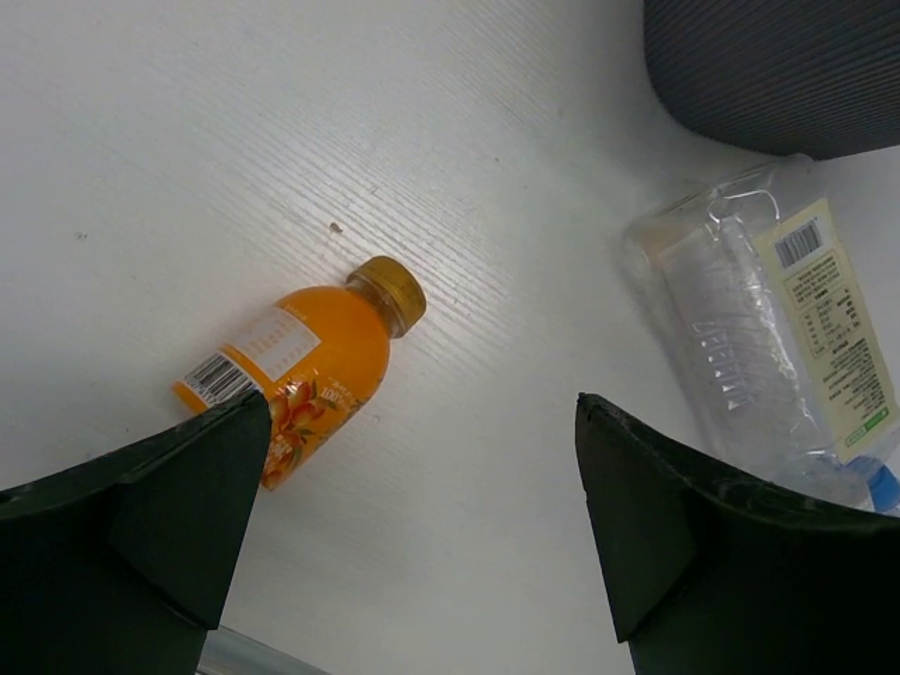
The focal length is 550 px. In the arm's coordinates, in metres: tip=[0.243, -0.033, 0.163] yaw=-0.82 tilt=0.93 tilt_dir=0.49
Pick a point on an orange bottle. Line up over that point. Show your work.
Orange bottle: pixel (317, 350)
Spot straight below the gripper: (355, 380)
Offset right in the picture ≈ -0.017 m
Offset up in the picture ≈ 0.014 m
Picture right, in the arm's axes = (cos(yaw), sin(yaw)) = (cos(-0.82), sin(-0.82)) = (0.682, -0.731)
Picture up, in the arm's axes = (-sin(yaw), cos(yaw)) = (0.731, 0.682)
Move = offset right × picture right + offset up × picture up = -0.017 × (0.682, -0.731) + 0.014 × (0.731, 0.682) = (-0.001, 0.022) m
Goal = tip + move = (0.243, -0.033) + (-0.001, 0.022) = (0.242, -0.011) m
Length of the move = √((-0.001)² + 0.022²) = 0.022 m
Lined up before moving (within 0.02 m)? 0.022 ≥ 0.02, so no
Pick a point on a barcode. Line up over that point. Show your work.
Barcode: pixel (805, 239)
Spot straight below the gripper: (355, 380)
Offset right in the picture ≈ 0.225 m
Offset up in the picture ≈ 0.071 m
Picture right, in the arm's axes = (cos(yaw), sin(yaw)) = (cos(-0.82), sin(-0.82)) = (0.682, -0.731)
Picture up, in the arm's axes = (-sin(yaw), cos(yaw)) = (0.731, 0.682)
Move = offset right × picture right + offset up × picture up = 0.225 × (0.682, -0.731) + 0.071 × (0.731, 0.682) = (0.205, -0.116) m
Goal = tip + move = (0.243, -0.033) + (0.205, -0.116) = (0.448, -0.149) m
Length of the move = √(0.205² + (-0.116)²) = 0.236 m
Lined up before moving (within 0.02 m)? 0.236 ≥ 0.02, so no
